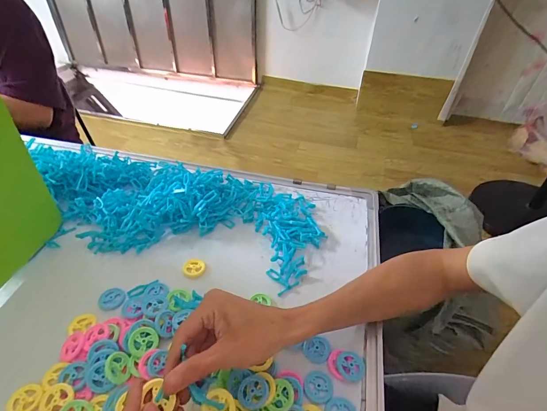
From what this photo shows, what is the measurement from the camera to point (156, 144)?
1.602 m

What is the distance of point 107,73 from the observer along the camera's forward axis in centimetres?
234.1

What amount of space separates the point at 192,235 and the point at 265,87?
6.045 ft

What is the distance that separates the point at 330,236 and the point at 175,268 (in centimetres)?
22.9

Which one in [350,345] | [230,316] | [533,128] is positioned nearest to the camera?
[230,316]

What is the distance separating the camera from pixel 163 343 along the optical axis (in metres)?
0.353

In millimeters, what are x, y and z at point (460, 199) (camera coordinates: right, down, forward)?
(494, -16, 850)

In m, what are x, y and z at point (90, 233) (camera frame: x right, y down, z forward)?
(-0.263, 0.040, 0.463)

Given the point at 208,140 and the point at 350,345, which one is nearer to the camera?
the point at 350,345

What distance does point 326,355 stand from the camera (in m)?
0.355

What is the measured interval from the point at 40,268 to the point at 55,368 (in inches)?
6.04

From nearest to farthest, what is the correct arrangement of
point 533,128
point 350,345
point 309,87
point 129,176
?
point 350,345, point 129,176, point 533,128, point 309,87

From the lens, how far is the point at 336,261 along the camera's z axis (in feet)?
1.501

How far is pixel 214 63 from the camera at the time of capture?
2016 mm

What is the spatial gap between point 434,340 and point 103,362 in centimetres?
69.6

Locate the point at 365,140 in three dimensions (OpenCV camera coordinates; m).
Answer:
(0.474, -0.333, 1.650)

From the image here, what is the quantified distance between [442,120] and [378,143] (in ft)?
1.354

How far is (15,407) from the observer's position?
30.5 cm

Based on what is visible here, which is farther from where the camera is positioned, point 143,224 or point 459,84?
point 459,84

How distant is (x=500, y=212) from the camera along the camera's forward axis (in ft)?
3.917

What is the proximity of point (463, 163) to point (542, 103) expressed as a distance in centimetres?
63.2

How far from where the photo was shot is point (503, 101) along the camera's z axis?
1.798 m

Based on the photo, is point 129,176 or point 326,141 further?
point 326,141
